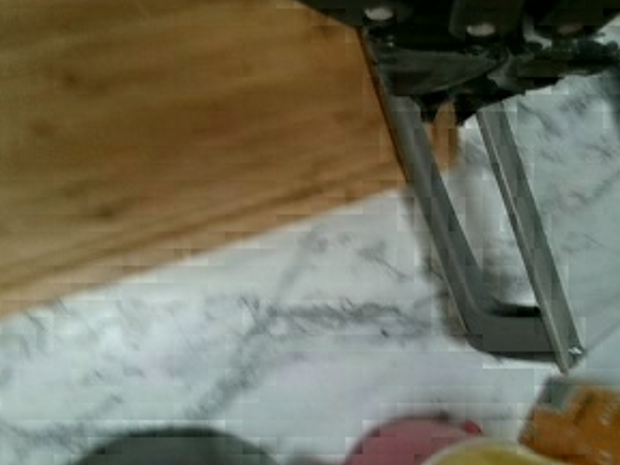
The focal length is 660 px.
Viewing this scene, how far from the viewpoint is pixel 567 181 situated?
1.472 feet

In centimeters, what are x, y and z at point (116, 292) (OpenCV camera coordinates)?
(-10.3, 3.2, 35.9)

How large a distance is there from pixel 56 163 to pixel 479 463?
252 millimetres

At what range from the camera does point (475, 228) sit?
42.5 centimetres

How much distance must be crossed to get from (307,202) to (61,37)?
154 mm

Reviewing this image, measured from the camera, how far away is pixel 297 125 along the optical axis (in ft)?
1.236

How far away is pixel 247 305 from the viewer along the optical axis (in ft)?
1.246

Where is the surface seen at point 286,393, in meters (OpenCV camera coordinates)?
(-0.013, 0.092, 0.382)

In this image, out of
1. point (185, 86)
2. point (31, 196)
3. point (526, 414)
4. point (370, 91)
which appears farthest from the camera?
point (526, 414)

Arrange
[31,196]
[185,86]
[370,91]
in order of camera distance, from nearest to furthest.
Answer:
1. [31,196]
2. [185,86]
3. [370,91]

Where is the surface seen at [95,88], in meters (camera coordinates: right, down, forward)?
(-0.111, -0.074, 0.346)

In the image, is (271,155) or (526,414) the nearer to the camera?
(271,155)

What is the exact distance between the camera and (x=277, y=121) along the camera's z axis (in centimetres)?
37.4

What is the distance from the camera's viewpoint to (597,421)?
0.374m

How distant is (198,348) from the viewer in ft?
1.212

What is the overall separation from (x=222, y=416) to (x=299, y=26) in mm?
226

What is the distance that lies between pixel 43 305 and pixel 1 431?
6.7cm

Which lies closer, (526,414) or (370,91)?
(370,91)

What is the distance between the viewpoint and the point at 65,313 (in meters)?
0.351

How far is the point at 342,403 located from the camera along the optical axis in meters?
0.392

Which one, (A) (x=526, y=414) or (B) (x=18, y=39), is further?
(A) (x=526, y=414)

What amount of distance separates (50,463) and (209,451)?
0.260 ft
